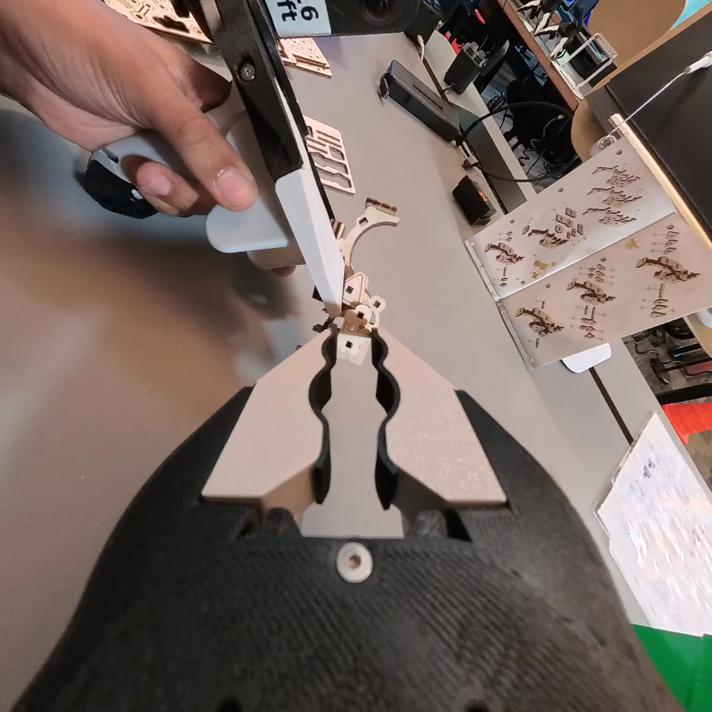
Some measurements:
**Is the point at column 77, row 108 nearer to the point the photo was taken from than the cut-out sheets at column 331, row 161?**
yes

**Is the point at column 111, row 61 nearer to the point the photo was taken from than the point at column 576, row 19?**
yes

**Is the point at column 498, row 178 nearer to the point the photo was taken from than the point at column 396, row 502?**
no

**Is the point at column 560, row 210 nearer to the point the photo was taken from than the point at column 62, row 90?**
no

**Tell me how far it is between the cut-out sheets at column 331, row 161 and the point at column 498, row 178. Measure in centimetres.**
31.2

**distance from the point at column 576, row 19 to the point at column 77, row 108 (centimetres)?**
220.3

